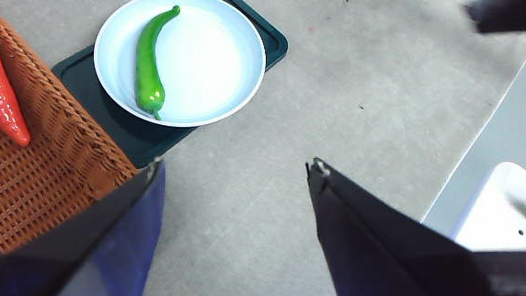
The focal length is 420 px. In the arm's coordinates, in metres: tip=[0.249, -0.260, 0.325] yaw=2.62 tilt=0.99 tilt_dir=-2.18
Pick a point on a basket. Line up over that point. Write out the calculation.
Basket: at (21, 189)
Going straight down, the gripper lands: below the image
Gap right in the image ≈ -0.172 m
Gap up in the image ≈ 0.106 m
Image right, in the arm's axes = (cos(yaw), sin(yaw)) = (cos(2.62), sin(2.62)) = (-0.867, 0.498)
Image up, in the arm's axes = (-sin(yaw), cos(yaw)) = (-0.498, -0.867)
Move = gap right · image right + gap up · image up = -0.172 · (-0.867, 0.498) + 0.106 · (-0.498, -0.867) = (0.096, -0.178) m
Goal = tip + move = (0.249, -0.260) + (0.096, -0.178) = (0.345, -0.438) m
Distance to move = √(0.096² + (-0.178)²) = 0.202 m
Lined up before moving (within 0.02 m)? 0.202 ≥ 0.02, so no
